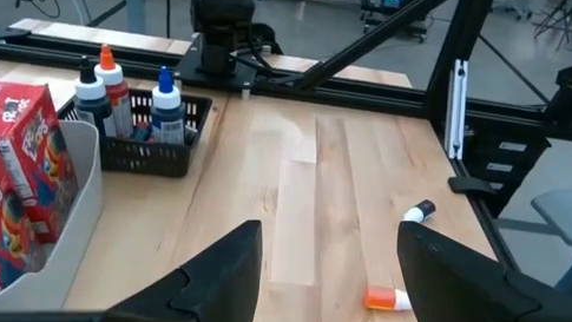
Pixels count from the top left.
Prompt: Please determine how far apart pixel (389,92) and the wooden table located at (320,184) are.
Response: 28.6 centimetres.

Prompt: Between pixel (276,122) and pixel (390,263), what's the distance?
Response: 27.6 centimetres.

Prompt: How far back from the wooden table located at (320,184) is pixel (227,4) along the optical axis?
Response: 8.0 centimetres.

